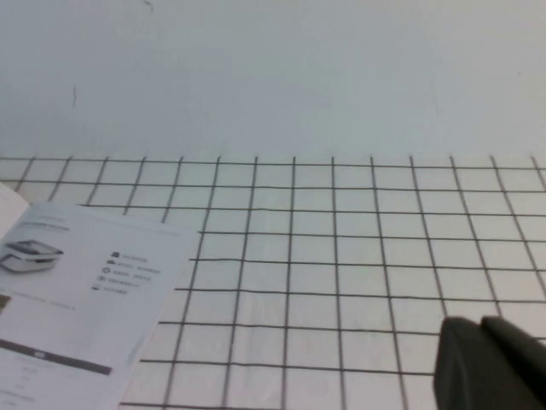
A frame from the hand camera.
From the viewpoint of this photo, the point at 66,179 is 60.8 cm away.
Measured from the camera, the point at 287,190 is 58.7 cm away.
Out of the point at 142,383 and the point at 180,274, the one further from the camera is the point at 180,274.
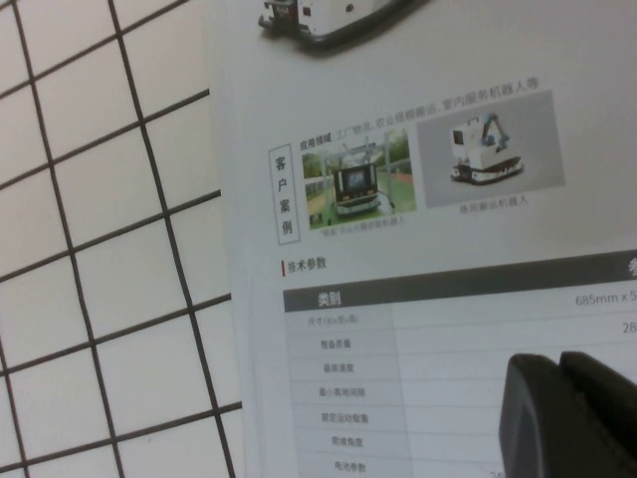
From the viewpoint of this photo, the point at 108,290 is 27.2 cm away.
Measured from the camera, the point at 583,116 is 19.4 cm away.
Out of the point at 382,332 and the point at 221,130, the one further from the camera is the point at 221,130.
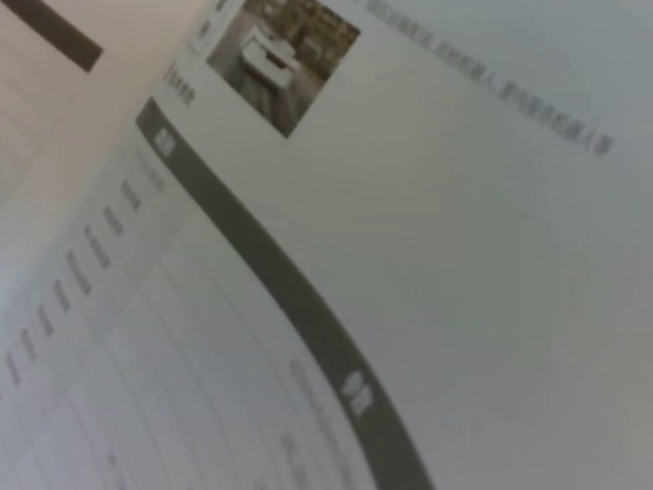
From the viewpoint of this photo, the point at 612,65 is 14.0 cm away.
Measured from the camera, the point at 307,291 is 16.7 cm away.
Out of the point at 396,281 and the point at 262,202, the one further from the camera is the point at 262,202.
